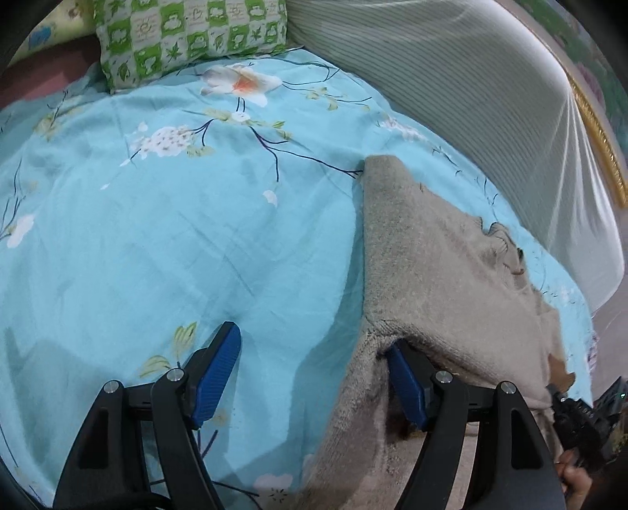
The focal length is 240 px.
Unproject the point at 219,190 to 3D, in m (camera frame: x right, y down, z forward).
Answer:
(-0.064, -0.051, 0.158)

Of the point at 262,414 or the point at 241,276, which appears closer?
the point at 262,414

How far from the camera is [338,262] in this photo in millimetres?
164

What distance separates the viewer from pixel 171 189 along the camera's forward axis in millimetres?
141

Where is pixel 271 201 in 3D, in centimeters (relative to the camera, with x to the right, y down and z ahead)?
(-2.8, -4.4, 17.0)

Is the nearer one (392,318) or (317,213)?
(392,318)

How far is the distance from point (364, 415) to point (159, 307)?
11.0 centimetres

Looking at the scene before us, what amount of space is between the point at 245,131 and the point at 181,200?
0.100 metres

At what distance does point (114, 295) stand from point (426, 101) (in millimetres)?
448

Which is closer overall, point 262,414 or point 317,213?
point 262,414

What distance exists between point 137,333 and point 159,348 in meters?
0.014

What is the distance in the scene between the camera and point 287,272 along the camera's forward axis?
14.8 cm

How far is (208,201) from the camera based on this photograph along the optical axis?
0.490 ft

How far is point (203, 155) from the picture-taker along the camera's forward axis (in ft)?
0.549

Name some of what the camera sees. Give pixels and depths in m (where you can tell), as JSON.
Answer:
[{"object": "striped white bolster", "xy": [471, 98], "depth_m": 0.251}, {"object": "beige fuzzy sweater", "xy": [439, 274]}, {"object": "light blue floral bedsheet", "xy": [176, 235], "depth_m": 0.128}]

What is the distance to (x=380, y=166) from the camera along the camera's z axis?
0.630 feet

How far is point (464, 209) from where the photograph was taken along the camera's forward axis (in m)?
0.266

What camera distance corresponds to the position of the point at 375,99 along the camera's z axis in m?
0.322
